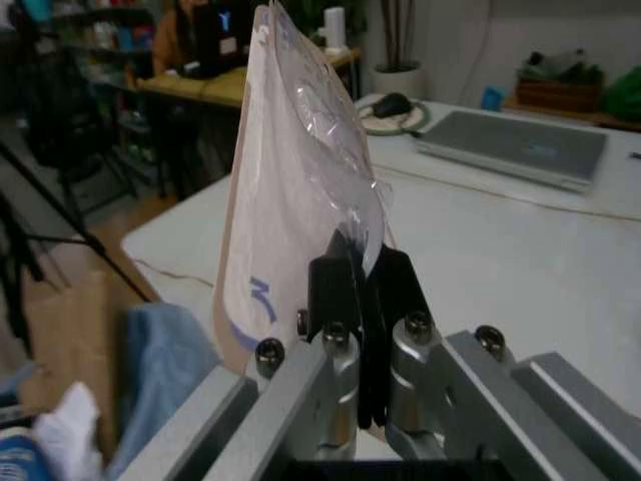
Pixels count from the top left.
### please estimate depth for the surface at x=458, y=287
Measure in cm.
41.6 cm.

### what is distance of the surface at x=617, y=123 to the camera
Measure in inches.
61.2 in.

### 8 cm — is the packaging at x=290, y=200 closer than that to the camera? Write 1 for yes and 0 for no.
0

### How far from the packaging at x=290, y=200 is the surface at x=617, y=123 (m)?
2.083 m.

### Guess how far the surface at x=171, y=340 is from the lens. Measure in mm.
261 mm.

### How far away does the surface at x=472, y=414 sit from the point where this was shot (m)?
0.070 m.

